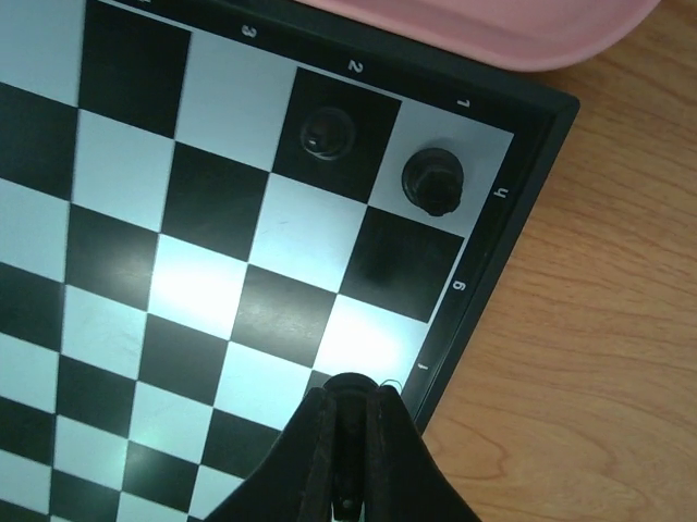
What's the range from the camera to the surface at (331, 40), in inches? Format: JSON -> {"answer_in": 4.6}
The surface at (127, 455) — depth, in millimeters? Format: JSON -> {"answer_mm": 180}
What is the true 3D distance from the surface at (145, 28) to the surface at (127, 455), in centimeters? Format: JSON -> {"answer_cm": 16.5}
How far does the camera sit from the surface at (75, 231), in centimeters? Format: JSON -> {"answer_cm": 14.7}
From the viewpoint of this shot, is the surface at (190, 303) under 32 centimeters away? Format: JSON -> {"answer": true}
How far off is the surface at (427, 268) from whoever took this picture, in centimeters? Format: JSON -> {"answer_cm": 13.7}
